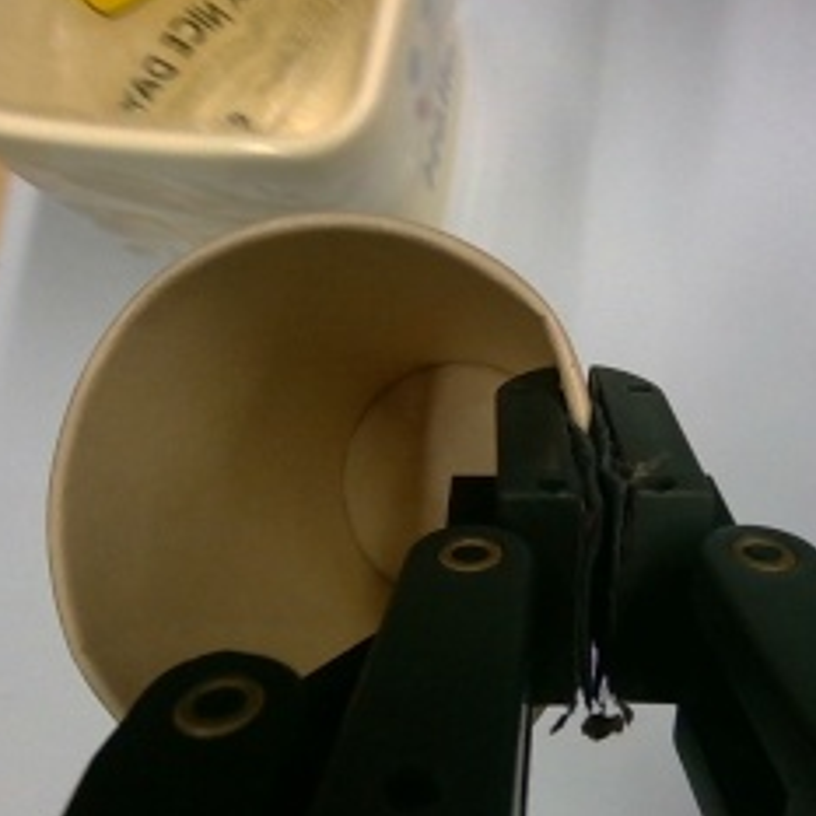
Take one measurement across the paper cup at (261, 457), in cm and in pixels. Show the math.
Actual size ≈ 7.2 cm
Edge pixels: (71, 648), (472, 247)
Size in the image = √((472 - 71)² + (648 - 247)²) = 567 px
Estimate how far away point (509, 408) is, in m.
0.098
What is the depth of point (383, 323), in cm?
15.3
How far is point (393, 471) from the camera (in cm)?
18.5
